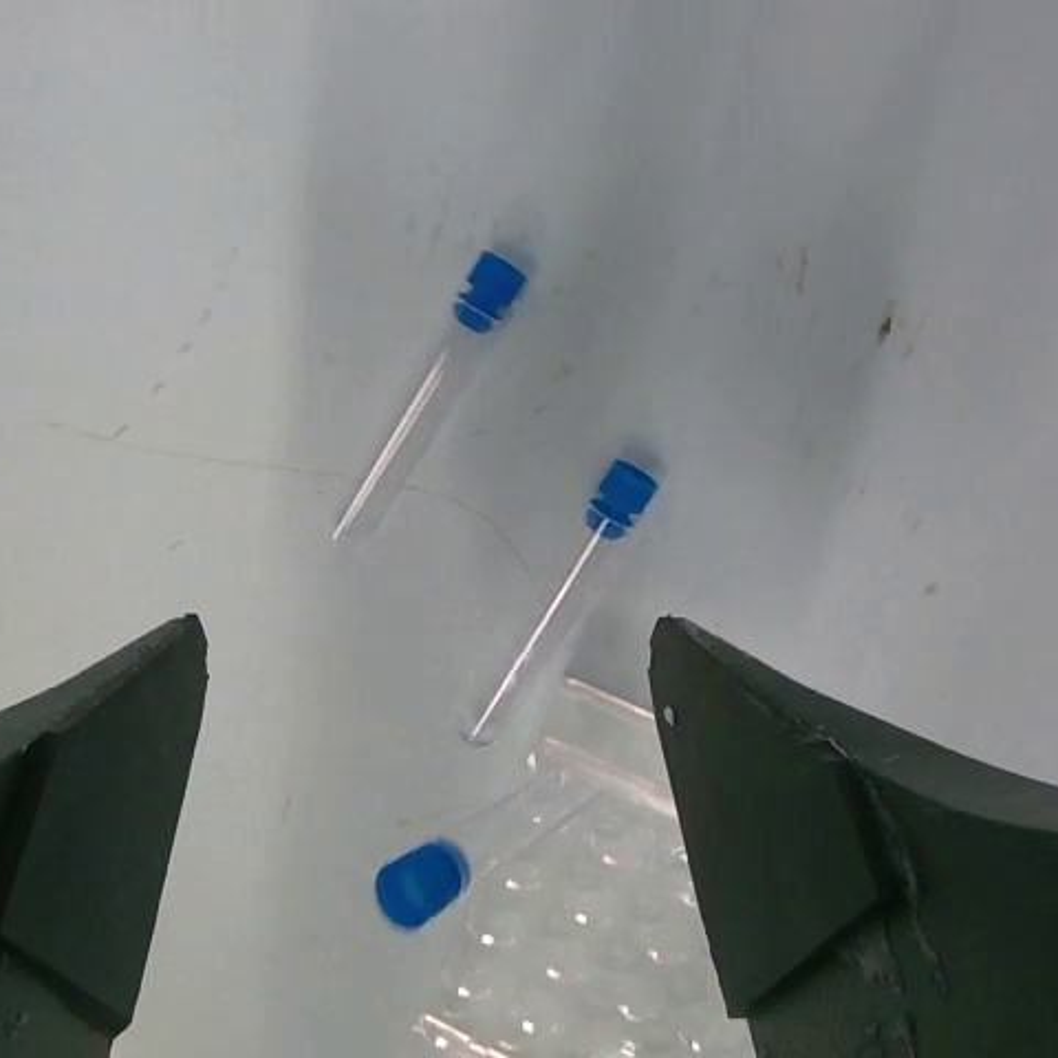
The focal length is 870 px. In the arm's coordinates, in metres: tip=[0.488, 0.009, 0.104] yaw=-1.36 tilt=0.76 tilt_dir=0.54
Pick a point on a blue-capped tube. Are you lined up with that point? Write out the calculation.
Blue-capped tube: pixel (565, 596)
Where the gripper would land if it went straight down: (520, 546)
Error right in the picture ≈ 0.012 m
Error up in the picture ≈ -0.013 m
Picture right, in the arm's axes = (cos(yaw), sin(yaw)) = (cos(-1.36), sin(-1.36)) = (0.209, -0.978)
Picture up, in the arm's axes = (-sin(yaw), cos(yaw)) = (0.978, 0.209)
Move = error right × picture right + error up × picture up = 0.012 × (0.209, -0.978) + (-0.013) × (0.978, 0.209) = (-0.010, -0.014) m
Goal = tip + move = (0.488, 0.009) + (-0.010, -0.014) = (0.478, -0.005) m
Distance to move = √((-0.010)² + (-0.014)²) = 0.017 m
Lined up (within 0.02 m)? 0.017 < 0.02, so yes
